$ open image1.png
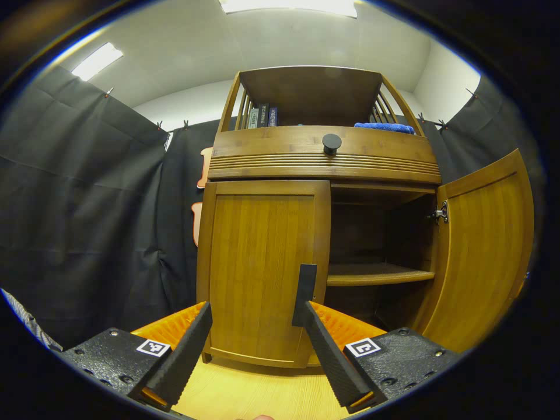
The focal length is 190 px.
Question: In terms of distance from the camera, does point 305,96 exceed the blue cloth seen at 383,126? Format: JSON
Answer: {"result": true}

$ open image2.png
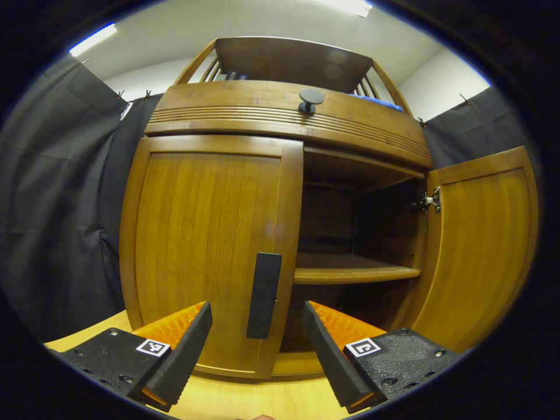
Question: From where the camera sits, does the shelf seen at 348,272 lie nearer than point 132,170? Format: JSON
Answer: {"result": false}

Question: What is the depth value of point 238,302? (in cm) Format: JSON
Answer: {"result_cm": 23.9}

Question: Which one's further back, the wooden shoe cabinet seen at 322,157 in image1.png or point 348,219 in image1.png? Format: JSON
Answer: {"result": "point 348,219 in image1.png"}

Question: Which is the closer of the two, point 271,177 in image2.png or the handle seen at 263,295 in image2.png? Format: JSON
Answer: {"result": "handle seen at 263,295 in image2.png"}

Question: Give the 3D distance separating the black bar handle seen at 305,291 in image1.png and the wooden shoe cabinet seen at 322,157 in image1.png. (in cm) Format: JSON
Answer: {"result_cm": 30.6}

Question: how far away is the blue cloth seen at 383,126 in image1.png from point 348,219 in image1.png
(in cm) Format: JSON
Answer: {"result_cm": 40.5}

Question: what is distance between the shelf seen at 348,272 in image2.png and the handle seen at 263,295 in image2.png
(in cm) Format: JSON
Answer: {"result_cm": 17.5}

